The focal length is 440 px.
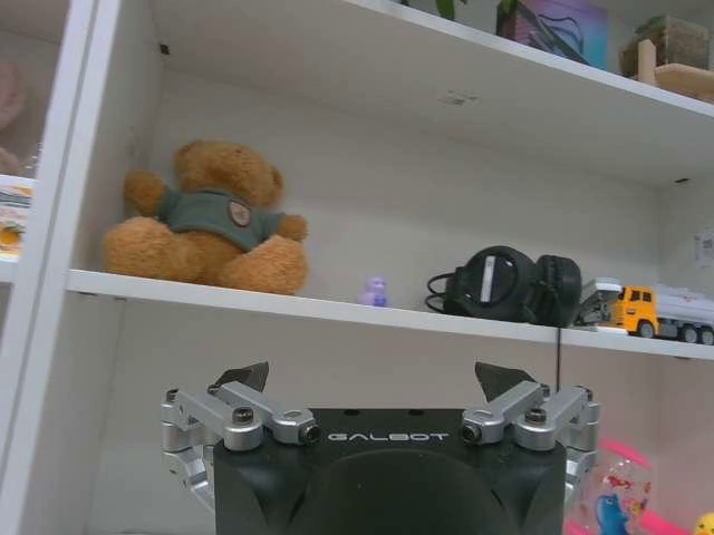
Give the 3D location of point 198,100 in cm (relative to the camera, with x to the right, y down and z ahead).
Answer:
(-22.9, -25.3, 64.7)

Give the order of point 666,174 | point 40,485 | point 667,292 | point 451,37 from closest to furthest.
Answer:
point 40,485 < point 451,37 < point 667,292 < point 666,174

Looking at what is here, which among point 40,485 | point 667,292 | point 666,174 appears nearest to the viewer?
point 40,485

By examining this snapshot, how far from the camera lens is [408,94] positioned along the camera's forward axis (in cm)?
64.1

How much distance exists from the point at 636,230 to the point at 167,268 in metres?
0.874

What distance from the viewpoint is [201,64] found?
0.617 meters

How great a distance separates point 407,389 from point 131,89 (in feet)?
1.845

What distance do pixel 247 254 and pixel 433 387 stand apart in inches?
15.74

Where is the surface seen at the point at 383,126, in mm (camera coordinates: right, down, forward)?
(52, -241, 729)

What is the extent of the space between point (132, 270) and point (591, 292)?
588 millimetres

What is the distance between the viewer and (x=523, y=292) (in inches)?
20.36

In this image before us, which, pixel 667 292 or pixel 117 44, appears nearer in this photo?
pixel 117 44

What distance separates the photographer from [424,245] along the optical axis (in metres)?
0.731

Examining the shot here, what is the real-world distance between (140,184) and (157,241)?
0.146 metres

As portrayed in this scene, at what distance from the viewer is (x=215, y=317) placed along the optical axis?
63.2cm

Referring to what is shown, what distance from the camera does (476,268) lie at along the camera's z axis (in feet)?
1.837

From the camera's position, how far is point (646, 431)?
82.2 cm

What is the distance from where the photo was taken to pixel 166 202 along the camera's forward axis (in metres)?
0.526

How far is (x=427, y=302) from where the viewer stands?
71.4 cm

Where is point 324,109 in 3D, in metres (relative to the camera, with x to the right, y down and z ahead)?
(-0.045, -0.259, 0.702)

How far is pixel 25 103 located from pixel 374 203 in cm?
50.4

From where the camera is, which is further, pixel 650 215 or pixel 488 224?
pixel 650 215

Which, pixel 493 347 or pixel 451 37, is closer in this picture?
pixel 451 37
